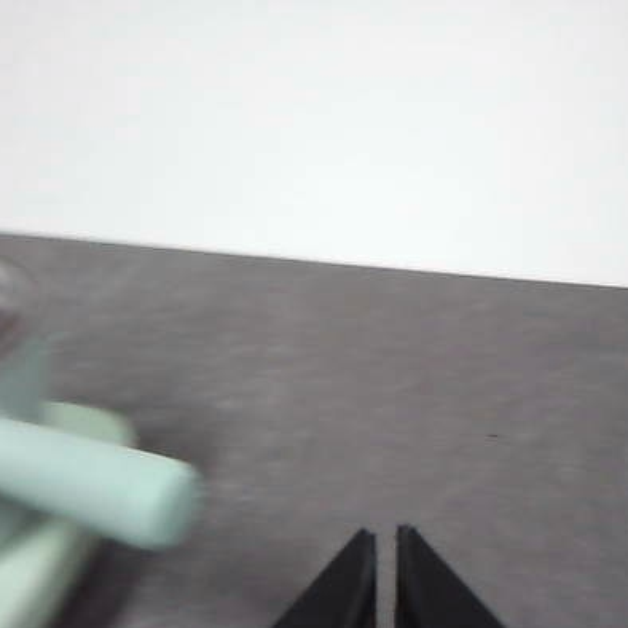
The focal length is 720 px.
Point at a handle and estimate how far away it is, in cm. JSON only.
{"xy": [75, 478], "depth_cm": 24.0}
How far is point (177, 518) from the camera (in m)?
0.242
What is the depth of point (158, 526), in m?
0.234
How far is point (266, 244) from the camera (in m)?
0.737
